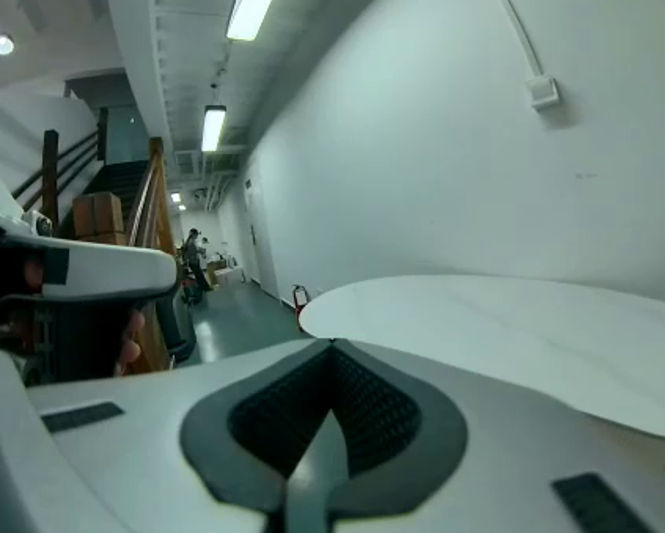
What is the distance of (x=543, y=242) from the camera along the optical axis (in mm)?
614

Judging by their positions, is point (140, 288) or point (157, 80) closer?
point (140, 288)

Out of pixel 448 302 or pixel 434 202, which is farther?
pixel 434 202

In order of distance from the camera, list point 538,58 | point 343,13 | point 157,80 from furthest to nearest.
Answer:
point 157,80, point 343,13, point 538,58

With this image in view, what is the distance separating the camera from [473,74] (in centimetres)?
59.9

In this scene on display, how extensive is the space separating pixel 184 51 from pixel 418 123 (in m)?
1.98

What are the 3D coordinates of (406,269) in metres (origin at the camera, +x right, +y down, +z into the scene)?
(0.372, 0.022, 1.178)

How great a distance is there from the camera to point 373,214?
128.0 centimetres

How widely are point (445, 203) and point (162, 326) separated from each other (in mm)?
2303

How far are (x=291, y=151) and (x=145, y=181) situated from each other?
4.202 feet

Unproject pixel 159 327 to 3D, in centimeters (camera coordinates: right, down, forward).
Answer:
(-138.7, 53.7, 171.0)

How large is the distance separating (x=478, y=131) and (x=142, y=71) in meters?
2.26

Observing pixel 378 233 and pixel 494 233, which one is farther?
pixel 378 233

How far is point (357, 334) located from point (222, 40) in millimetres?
2232

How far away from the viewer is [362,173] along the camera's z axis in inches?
49.84

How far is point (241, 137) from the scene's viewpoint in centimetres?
319.5

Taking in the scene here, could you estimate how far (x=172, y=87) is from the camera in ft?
5.54

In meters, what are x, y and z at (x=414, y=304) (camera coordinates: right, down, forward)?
(0.259, 0.125, 0.744)

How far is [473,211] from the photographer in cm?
79.7

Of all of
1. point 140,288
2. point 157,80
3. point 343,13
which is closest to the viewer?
point 140,288

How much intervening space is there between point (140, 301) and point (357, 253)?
1.42 m

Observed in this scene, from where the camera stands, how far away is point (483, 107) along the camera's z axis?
2.052ft

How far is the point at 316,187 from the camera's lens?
173.1 centimetres
